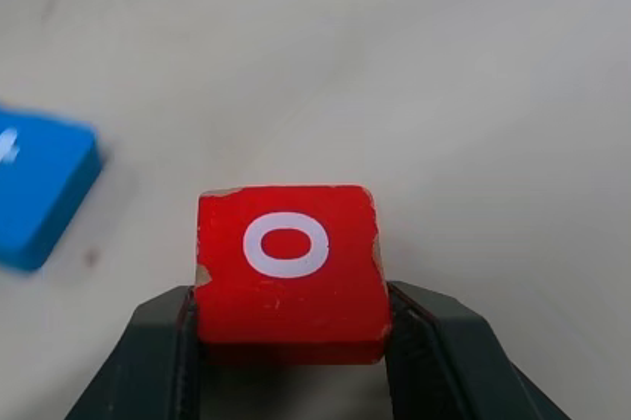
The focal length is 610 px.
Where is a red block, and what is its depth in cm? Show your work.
Location: (289, 272)
Edge pixels: (197, 274), (382, 274)
Size in pixels = 382 - 197 = 185 px
True size: about 2.8 cm
Depth = focal length * true size / size in pixels = 610 * 2.8 / 185 = 9.2 cm
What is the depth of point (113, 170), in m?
0.12
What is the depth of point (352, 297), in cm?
9.0
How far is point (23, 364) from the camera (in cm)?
9.9
